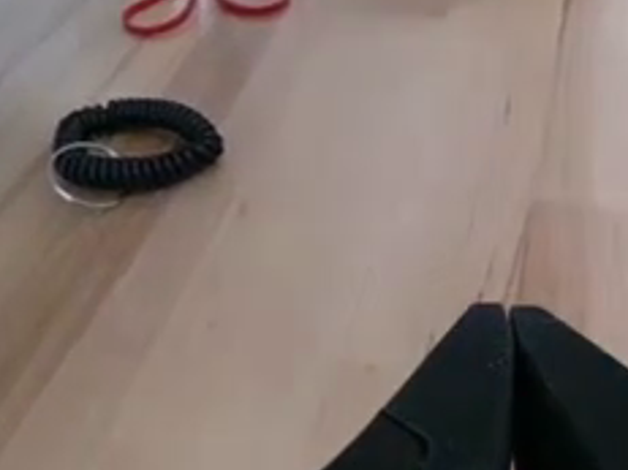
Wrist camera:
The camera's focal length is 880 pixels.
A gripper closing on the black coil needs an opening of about 0.05m.
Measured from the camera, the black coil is 0.27m away.
